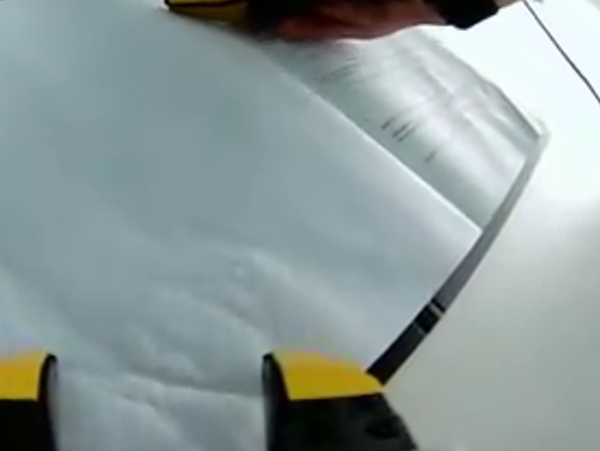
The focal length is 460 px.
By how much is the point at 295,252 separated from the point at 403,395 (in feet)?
0.220

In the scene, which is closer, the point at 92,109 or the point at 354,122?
the point at 92,109

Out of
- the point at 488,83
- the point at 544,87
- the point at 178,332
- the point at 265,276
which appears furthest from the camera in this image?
the point at 544,87

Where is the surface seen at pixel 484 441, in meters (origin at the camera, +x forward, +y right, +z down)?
(0.151, 0.075, 0.082)

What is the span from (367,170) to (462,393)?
0.350ft

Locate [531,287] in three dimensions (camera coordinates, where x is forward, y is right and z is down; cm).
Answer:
(21.2, 12.1, 3.5)

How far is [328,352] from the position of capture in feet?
0.493

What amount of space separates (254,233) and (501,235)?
140 millimetres

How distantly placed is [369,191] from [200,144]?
77 millimetres

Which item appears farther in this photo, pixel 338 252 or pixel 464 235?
pixel 464 235

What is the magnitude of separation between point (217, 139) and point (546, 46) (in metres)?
0.567

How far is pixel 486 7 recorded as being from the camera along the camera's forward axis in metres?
0.237

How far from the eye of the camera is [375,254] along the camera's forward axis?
0.181m

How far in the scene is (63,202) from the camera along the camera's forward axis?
150mm

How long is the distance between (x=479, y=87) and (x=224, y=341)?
10.54 inches

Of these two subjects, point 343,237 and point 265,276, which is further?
point 343,237

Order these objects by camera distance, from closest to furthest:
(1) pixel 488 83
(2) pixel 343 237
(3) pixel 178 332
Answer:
(3) pixel 178 332, (2) pixel 343 237, (1) pixel 488 83

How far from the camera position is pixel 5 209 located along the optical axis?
13.9 cm

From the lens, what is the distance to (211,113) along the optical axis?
0.202 metres

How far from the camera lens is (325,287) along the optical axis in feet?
0.539

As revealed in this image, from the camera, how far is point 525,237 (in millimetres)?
236

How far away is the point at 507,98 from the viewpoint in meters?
0.312

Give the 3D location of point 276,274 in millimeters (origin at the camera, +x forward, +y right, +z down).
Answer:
(161, -8, 17)
